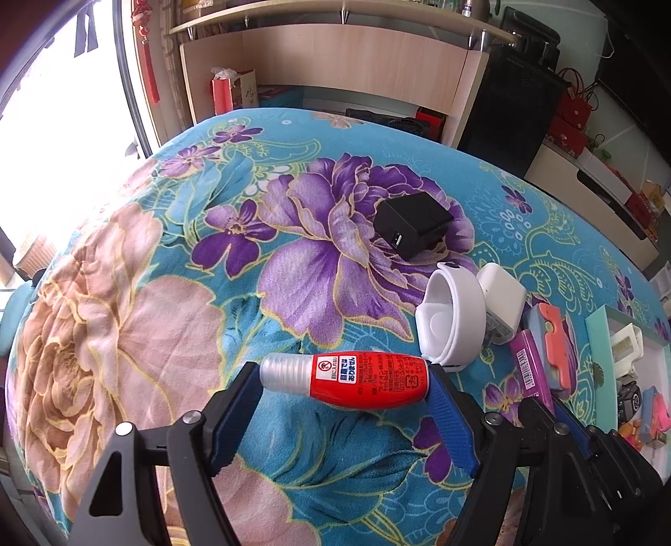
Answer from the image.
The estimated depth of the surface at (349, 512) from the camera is 10 centimetres.
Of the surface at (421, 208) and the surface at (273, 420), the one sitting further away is the surface at (421, 208).
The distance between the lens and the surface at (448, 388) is 9 centimetres.
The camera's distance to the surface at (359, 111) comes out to 100 centimetres.
